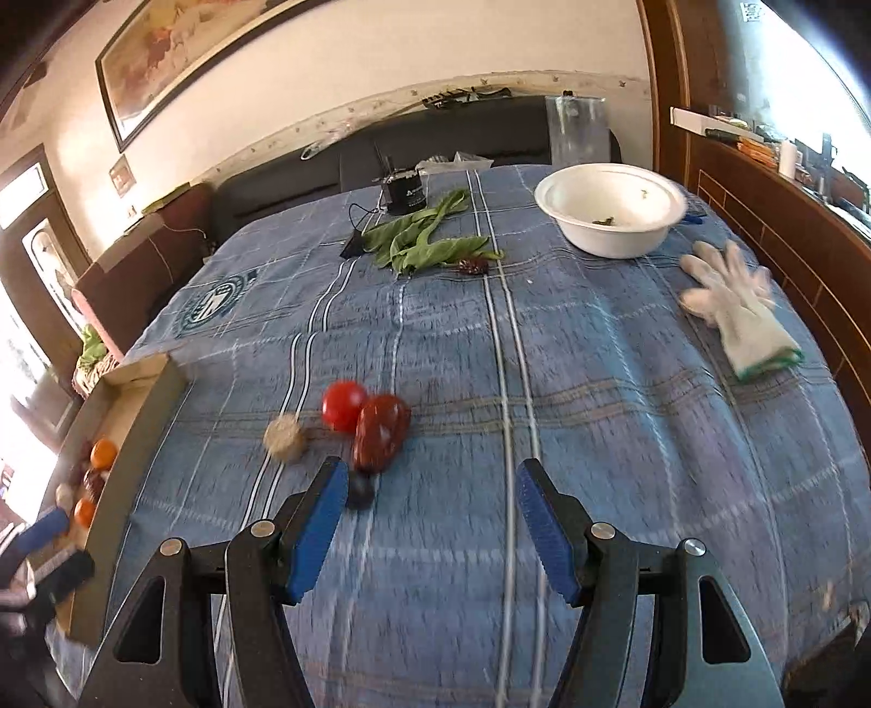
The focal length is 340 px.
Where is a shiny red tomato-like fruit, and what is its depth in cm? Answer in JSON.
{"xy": [343, 402], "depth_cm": 18.9}
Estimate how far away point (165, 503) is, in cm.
18.8
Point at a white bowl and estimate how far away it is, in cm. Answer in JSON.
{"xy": [645, 202], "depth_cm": 25.8}
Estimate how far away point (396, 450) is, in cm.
17.8
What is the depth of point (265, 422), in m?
0.22
